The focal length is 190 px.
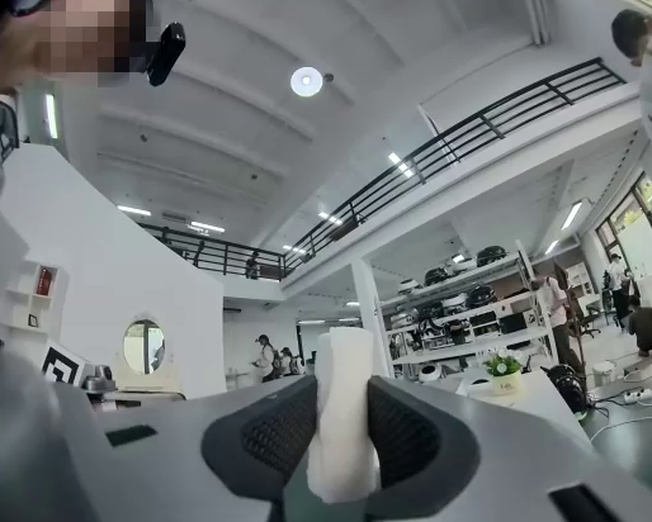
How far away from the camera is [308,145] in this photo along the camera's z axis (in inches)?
206.47

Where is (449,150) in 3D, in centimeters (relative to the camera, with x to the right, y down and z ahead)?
(173.8, -166.7, 228.9)

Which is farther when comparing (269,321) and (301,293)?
(269,321)

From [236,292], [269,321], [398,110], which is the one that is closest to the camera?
[398,110]

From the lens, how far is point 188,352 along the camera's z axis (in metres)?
1.767

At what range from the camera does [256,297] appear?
14.135 ft

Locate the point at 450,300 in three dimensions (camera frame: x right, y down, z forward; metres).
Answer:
(1.449, 0.443, 1.918)

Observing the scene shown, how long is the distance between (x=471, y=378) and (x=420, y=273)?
3.187 metres

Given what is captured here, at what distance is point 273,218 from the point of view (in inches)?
245.82

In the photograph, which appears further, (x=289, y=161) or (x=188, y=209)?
(x=188, y=209)

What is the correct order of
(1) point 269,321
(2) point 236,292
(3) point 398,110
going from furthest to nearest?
(1) point 269,321 > (2) point 236,292 > (3) point 398,110

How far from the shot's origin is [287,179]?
19.282ft

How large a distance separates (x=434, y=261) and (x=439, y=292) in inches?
73.63

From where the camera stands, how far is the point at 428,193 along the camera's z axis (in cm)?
216.0

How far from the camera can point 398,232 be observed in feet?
8.202

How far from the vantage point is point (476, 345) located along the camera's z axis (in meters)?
1.790

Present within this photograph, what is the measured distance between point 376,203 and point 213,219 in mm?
6492

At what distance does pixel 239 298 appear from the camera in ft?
13.499

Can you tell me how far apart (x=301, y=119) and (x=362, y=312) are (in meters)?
4.997

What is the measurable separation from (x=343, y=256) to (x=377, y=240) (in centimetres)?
72.5

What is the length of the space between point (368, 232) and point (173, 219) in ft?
23.529

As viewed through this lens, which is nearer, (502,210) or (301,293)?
(502,210)

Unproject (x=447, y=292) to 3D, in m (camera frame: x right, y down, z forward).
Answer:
(1.774, 0.430, 2.459)
